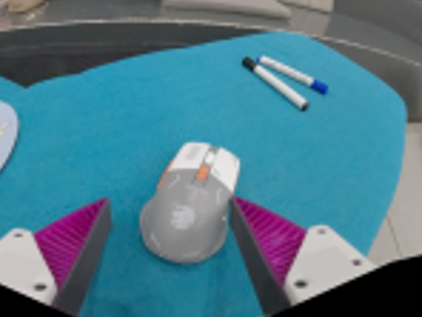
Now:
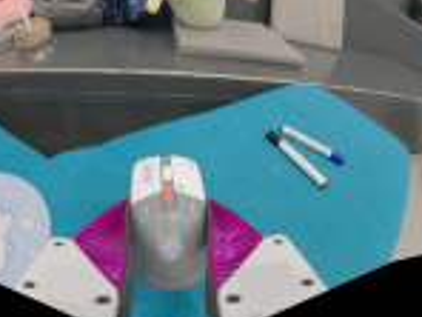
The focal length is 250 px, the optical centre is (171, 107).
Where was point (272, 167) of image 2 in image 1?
[247, 87]
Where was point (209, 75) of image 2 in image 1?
[191, 22]
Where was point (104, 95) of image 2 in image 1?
[89, 45]
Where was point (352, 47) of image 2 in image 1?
[344, 12]
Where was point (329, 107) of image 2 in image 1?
[313, 50]
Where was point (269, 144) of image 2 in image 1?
[245, 69]
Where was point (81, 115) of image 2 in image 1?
[68, 67]
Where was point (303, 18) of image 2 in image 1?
out of view
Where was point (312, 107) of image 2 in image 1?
[295, 48]
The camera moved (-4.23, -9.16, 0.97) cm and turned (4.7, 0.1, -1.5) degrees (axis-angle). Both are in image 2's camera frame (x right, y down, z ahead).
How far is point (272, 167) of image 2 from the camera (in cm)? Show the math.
In image 1: (247, 87)
Lens distortion: too large to triangulate
Depth ≈ 37.0 cm
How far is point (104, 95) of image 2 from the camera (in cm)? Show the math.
In image 1: (89, 45)
Lens distortion: too large to triangulate
Depth ≈ 66.5 cm
